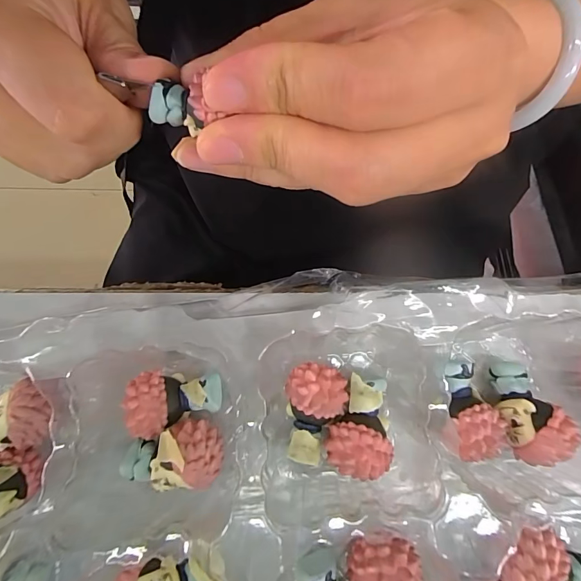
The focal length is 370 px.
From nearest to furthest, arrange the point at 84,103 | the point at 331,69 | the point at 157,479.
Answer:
the point at 331,69 < the point at 84,103 < the point at 157,479

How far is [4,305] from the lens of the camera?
150 millimetres

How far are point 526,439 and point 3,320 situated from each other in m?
0.184

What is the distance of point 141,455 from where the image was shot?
0.405 ft

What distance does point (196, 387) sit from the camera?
12.3 cm

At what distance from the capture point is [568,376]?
12.8 centimetres

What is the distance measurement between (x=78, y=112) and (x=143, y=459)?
103 mm

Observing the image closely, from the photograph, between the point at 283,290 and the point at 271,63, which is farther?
the point at 283,290

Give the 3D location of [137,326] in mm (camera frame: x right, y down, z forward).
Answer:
(-57, 12, 144)

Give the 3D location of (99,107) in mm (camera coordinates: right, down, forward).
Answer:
(-52, -51, 98)

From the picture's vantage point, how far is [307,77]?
0.239 feet

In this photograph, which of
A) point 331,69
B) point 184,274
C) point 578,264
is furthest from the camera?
point 578,264

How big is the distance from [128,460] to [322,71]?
123 mm

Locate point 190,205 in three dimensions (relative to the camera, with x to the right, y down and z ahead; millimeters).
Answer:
(-84, -73, 307)

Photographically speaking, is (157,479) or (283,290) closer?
(157,479)

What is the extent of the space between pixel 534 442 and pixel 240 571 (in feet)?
0.300

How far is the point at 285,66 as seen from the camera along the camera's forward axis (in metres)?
0.075

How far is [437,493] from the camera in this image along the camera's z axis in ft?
0.400

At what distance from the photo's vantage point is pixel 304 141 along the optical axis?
81 mm

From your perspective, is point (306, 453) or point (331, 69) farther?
point (306, 453)

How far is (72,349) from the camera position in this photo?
138 millimetres
